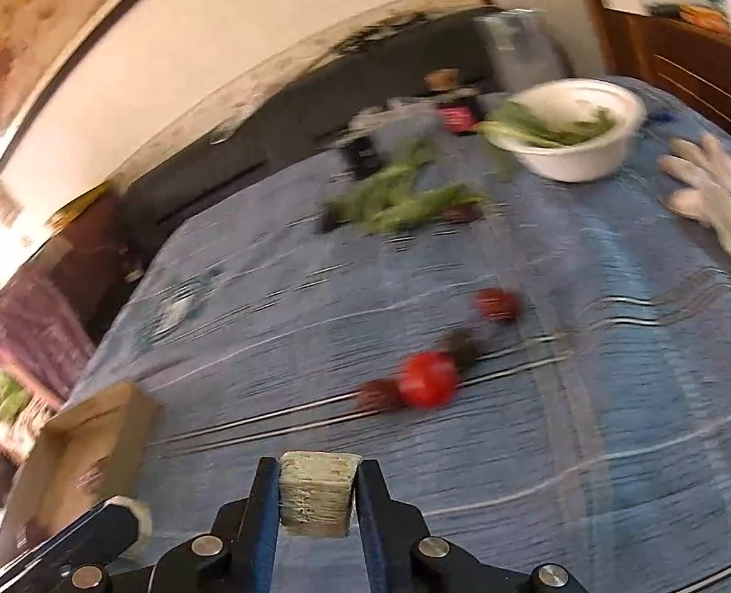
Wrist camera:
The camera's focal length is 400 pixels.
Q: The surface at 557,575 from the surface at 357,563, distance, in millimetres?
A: 127
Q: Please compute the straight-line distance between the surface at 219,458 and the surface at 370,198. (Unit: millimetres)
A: 299
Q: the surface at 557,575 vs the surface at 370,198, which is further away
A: surface at 370,198
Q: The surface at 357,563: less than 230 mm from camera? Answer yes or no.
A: yes
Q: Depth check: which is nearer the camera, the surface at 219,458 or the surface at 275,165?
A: surface at 219,458
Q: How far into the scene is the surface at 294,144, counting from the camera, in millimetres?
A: 1279
